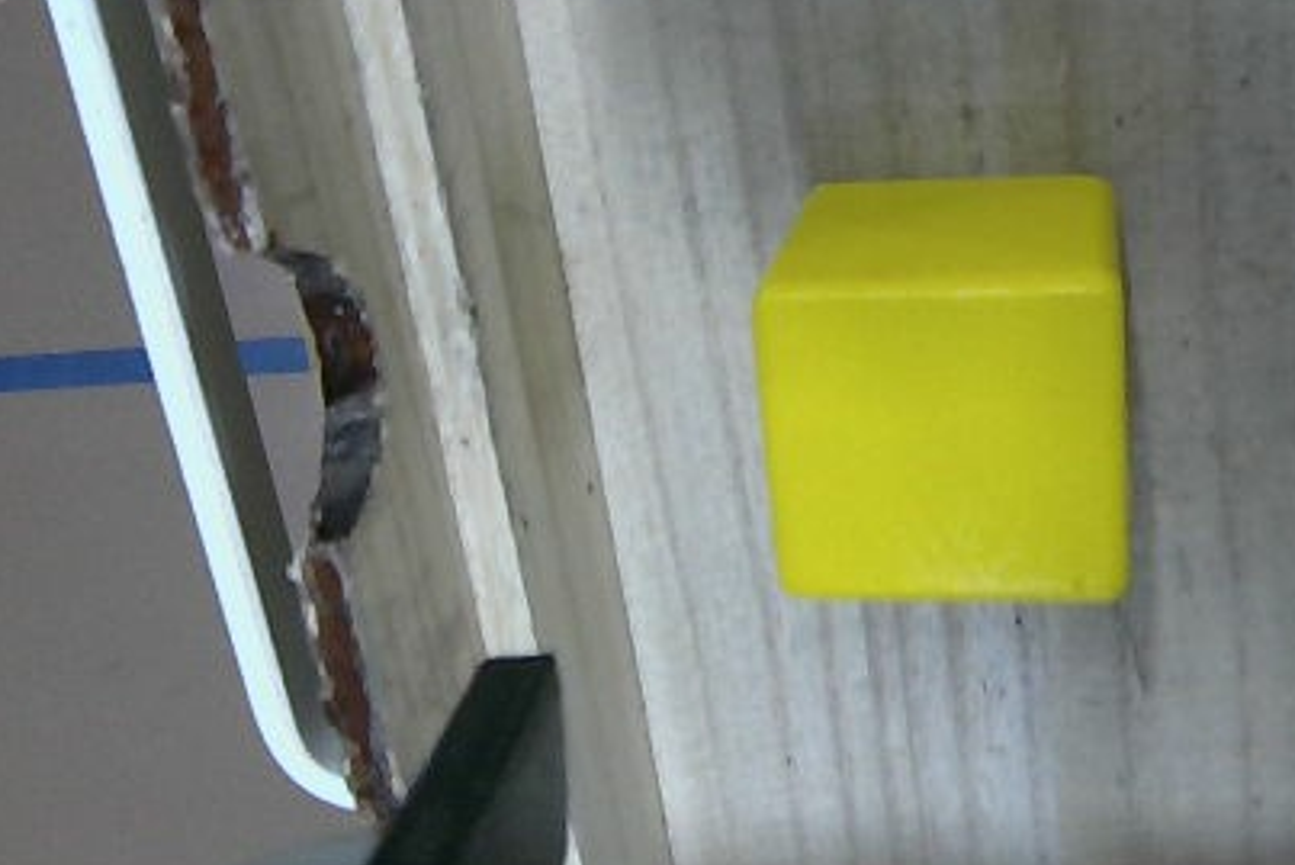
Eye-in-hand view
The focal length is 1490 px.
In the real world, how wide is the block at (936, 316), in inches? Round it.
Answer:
Somewhere near 2 inches.
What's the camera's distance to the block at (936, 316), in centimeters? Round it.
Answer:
It's roughly 19 centimeters from the lens.
